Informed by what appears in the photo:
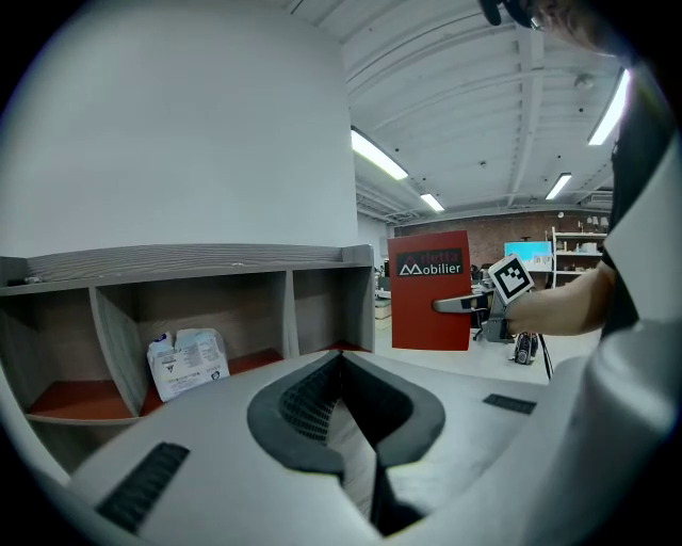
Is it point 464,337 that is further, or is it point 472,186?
point 472,186

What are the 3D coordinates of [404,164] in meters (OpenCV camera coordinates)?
(1.095, -1.881, 2.372)

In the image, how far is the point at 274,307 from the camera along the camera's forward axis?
0.34m

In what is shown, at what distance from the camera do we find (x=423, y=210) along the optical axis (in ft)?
14.61

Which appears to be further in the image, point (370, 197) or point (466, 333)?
point (370, 197)

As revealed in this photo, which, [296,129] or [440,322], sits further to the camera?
[296,129]

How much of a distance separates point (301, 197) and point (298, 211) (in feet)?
0.15

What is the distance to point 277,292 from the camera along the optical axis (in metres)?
0.32

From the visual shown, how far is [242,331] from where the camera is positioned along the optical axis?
335mm

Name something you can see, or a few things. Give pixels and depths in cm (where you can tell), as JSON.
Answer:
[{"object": "book", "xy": [429, 291], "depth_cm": 31.5}, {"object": "packet", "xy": [187, 360]}]

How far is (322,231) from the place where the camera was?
497 millimetres

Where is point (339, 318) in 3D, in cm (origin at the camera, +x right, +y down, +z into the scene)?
(-0.5, 15.5, 54.3)

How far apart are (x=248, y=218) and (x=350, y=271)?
0.33m

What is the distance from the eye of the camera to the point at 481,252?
12.146 ft

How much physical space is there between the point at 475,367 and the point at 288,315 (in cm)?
237.6

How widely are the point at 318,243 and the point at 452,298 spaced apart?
383 millimetres

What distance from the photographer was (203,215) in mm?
270

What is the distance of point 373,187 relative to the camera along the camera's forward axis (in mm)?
3193
